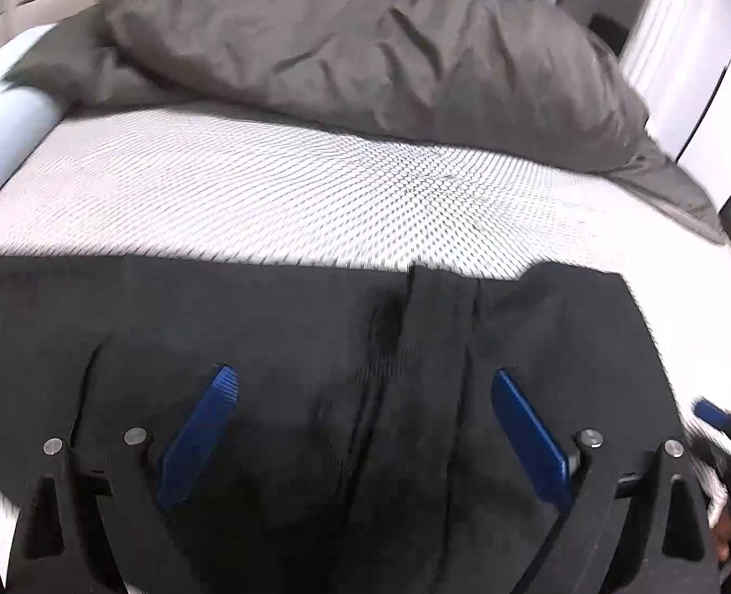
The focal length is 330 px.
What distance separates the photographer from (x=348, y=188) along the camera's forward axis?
29.2 cm

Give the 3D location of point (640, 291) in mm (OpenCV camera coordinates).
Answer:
(316, -1, 287)

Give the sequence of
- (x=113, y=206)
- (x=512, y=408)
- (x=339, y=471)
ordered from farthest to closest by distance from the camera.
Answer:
(x=113, y=206), (x=339, y=471), (x=512, y=408)

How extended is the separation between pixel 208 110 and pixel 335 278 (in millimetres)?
314

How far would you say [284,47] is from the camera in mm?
307

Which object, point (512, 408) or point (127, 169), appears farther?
point (127, 169)

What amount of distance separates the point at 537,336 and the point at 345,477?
0.482 ft

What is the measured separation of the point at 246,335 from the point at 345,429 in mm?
71

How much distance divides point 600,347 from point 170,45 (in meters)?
0.549

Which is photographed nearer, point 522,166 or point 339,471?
point 339,471

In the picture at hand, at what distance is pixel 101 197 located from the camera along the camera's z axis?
216mm

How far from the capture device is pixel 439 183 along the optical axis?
329 mm

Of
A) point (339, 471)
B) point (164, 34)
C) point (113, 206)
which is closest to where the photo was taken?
point (339, 471)

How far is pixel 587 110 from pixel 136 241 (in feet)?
1.835

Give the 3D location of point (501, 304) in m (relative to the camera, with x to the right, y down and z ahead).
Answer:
(0.091, 0.006, 0.210)

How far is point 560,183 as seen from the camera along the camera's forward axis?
398 mm

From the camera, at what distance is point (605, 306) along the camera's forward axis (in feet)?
0.742

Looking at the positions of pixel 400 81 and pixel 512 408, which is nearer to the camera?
pixel 512 408

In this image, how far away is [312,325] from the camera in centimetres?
18.1

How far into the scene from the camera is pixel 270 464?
129 millimetres

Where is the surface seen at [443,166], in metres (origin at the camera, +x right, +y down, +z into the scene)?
(0.090, -0.148, 0.353)

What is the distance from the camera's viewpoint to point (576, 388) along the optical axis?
6.95 inches

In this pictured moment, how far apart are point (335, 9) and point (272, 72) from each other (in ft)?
0.417
